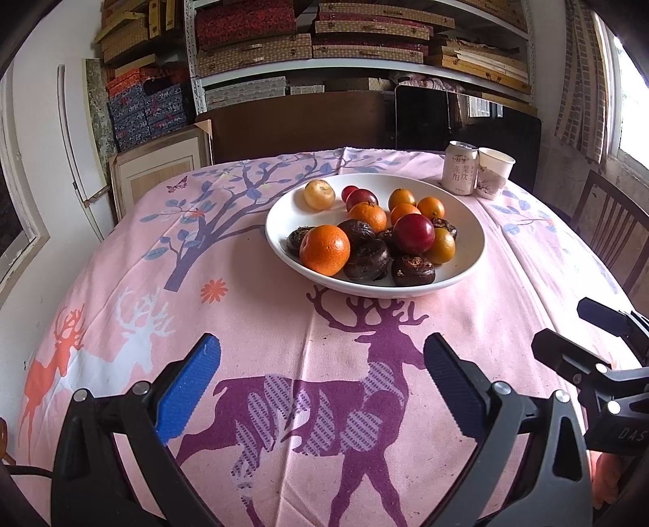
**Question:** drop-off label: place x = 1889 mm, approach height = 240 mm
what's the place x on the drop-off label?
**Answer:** 1889 mm

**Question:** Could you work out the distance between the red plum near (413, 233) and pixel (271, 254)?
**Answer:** 156 mm

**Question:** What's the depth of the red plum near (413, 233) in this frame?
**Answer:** 209 mm

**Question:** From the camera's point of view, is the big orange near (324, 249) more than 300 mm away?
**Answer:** no

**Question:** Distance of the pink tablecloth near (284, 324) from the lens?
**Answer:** 208 mm

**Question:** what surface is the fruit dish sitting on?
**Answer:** a table with a patterned cloth

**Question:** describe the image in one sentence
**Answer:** A gripper's dark arms with a blue pad reach toward a white dish of mixed fruit on a table with a deer-patterned pink cloth, with a can and a cup behind it.

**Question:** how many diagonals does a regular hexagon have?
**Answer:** A regular hexagon has 9 diagonals.

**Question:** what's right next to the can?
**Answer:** a light-colored cup

